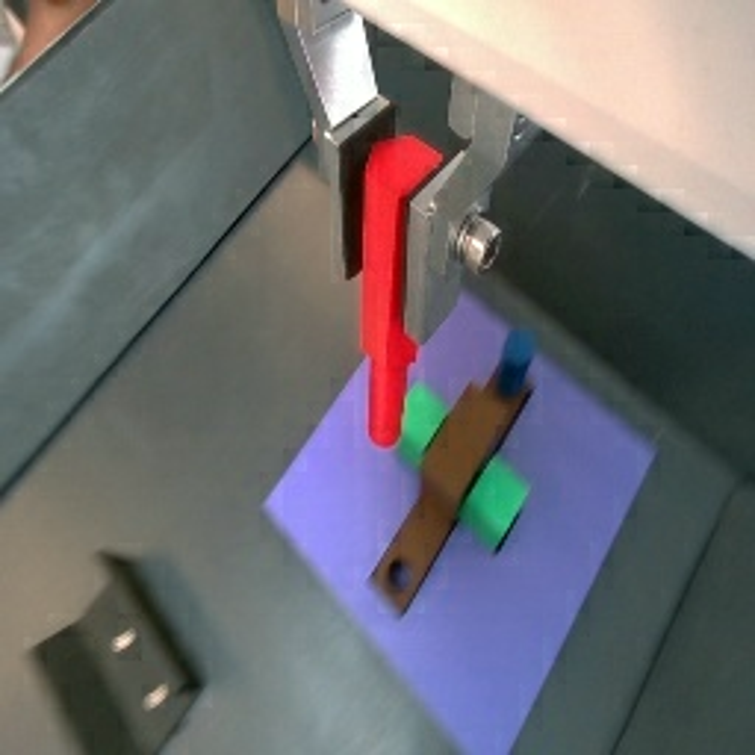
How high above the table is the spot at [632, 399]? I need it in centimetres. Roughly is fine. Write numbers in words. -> zero centimetres
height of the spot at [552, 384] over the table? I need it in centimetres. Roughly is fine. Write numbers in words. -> five centimetres
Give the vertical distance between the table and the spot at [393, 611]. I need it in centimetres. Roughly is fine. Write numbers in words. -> five centimetres
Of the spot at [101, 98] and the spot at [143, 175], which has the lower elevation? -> the spot at [143, 175]
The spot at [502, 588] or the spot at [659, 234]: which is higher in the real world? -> the spot at [659, 234]
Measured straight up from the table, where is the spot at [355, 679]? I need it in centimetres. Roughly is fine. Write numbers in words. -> zero centimetres
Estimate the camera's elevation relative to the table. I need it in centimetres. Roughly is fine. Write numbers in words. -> forty-three centimetres
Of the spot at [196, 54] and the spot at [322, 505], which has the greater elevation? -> the spot at [196, 54]
